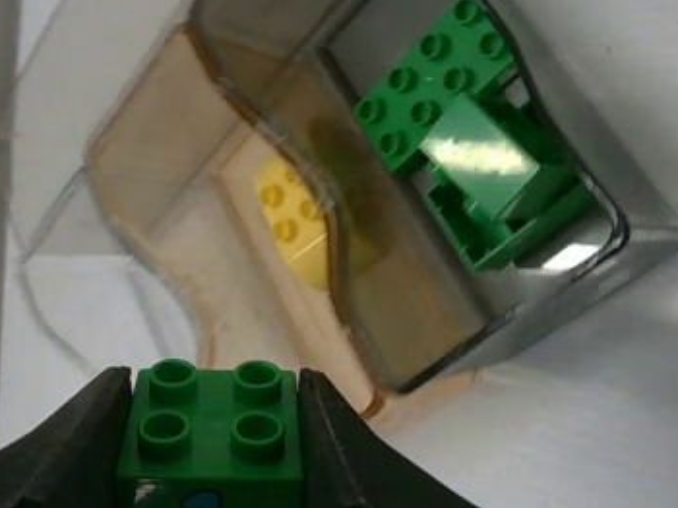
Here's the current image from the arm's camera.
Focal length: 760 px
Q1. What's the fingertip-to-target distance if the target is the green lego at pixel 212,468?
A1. 2.6 centimeters

